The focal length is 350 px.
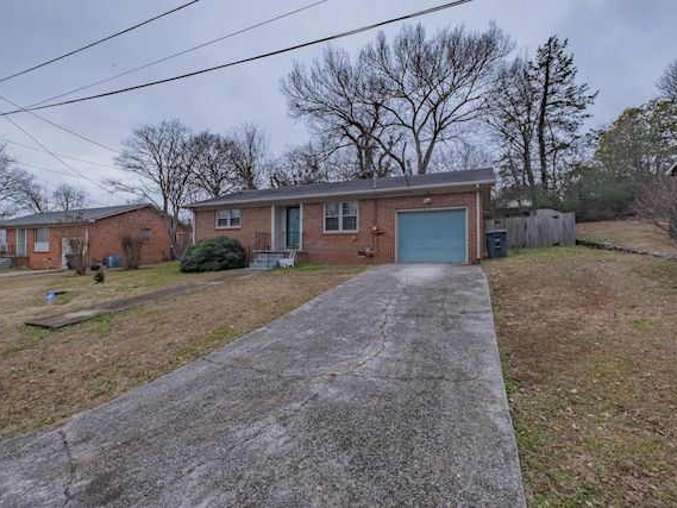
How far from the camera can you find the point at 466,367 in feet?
11.6

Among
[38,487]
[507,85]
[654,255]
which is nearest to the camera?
[38,487]

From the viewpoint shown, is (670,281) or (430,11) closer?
(430,11)

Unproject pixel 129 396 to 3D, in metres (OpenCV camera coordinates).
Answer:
(-2.03, 1.38, 3.27)

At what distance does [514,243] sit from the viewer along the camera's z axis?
15076 millimetres

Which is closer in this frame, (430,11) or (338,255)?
(430,11)

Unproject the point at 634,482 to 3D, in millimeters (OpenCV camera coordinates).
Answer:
(1663, 1285, 1994)

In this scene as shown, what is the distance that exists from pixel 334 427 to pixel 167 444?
3.94ft

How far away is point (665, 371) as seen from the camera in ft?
10.9

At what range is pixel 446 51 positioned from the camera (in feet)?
66.7

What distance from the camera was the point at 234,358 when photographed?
409 cm

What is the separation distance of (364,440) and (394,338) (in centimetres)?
219

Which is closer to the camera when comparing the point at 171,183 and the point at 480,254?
the point at 480,254

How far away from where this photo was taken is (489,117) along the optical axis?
71.8ft

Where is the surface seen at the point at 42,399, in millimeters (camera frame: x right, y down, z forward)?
(-2946, 1441, 3336)

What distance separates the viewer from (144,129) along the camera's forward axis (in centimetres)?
2077

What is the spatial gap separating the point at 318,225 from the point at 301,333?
8.99m

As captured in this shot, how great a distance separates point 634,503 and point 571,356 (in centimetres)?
217

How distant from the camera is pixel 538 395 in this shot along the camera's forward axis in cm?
303

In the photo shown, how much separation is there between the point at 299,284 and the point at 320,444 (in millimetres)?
6328

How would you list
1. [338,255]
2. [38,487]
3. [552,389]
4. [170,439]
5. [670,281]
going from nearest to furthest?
[38,487], [170,439], [552,389], [670,281], [338,255]

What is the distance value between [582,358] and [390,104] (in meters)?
22.2

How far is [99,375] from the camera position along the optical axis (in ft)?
12.6
